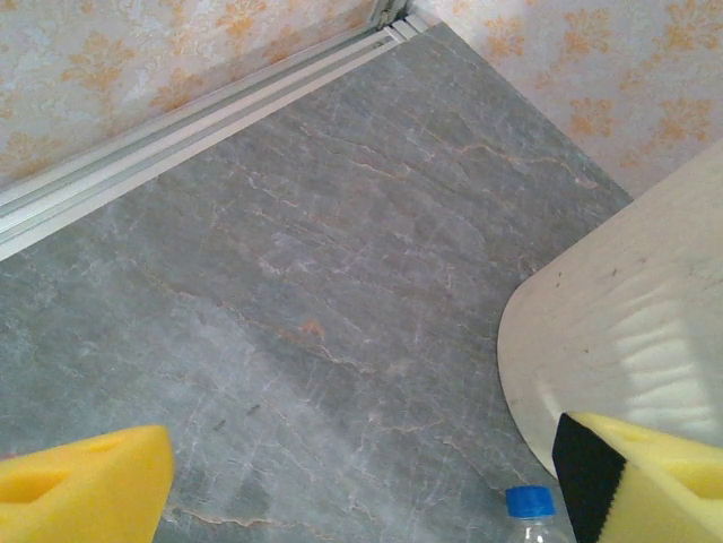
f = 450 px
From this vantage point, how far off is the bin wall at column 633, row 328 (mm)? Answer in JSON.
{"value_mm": 252}
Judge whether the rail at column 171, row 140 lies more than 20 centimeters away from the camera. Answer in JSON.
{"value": true}
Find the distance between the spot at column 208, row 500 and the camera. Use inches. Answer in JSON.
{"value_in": 10.6}
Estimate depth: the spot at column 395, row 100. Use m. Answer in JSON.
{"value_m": 0.480}
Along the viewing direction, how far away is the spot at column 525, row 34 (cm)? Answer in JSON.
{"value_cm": 52.4}
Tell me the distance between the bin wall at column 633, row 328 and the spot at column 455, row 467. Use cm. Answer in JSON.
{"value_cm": 16.2}
